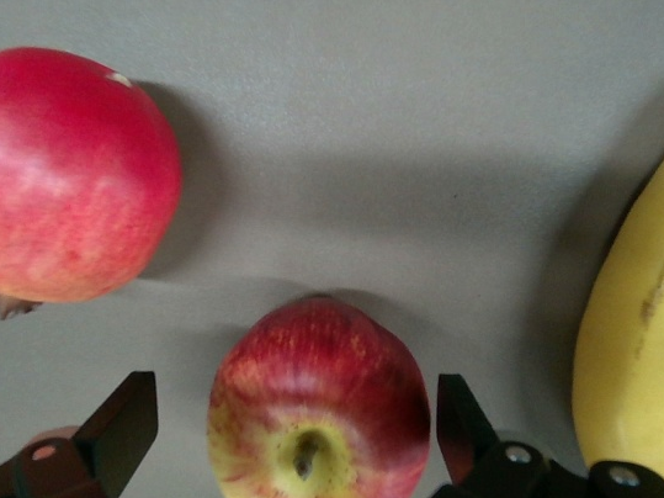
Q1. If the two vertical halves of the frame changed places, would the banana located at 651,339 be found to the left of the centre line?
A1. yes

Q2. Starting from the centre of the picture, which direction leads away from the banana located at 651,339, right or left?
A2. left

